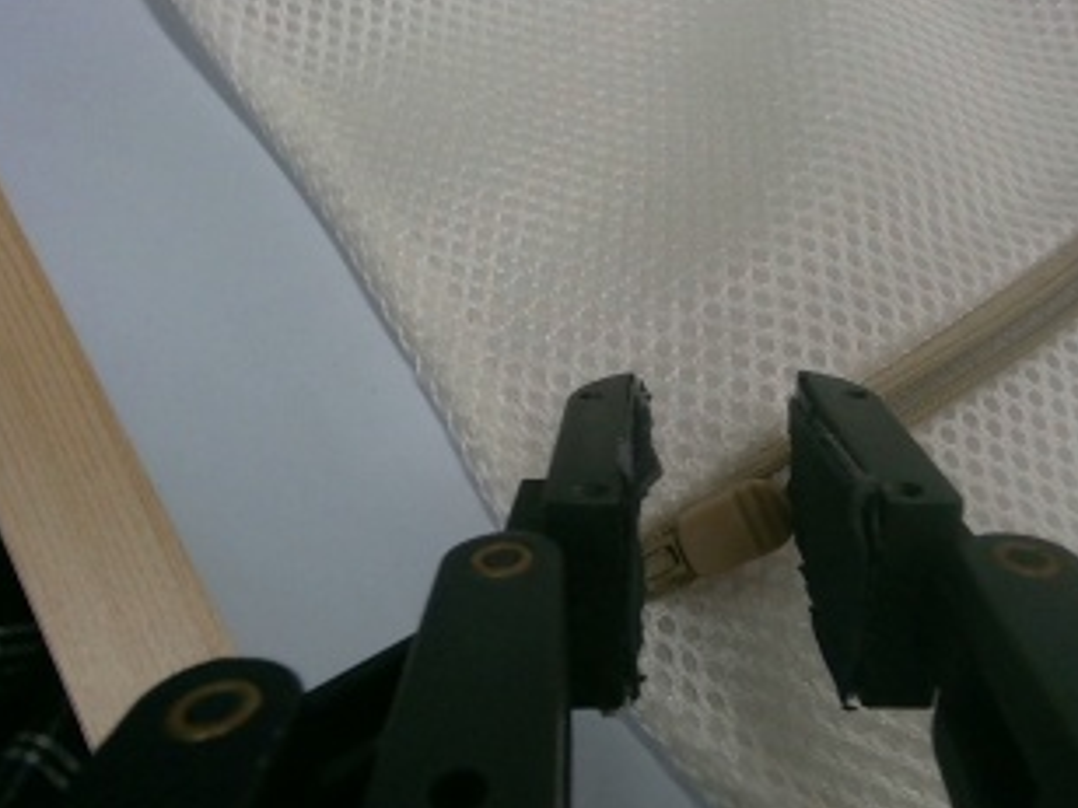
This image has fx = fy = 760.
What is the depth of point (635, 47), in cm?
15.8
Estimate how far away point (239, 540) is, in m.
0.128
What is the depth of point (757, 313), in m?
0.131
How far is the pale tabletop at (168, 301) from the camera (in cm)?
13.9
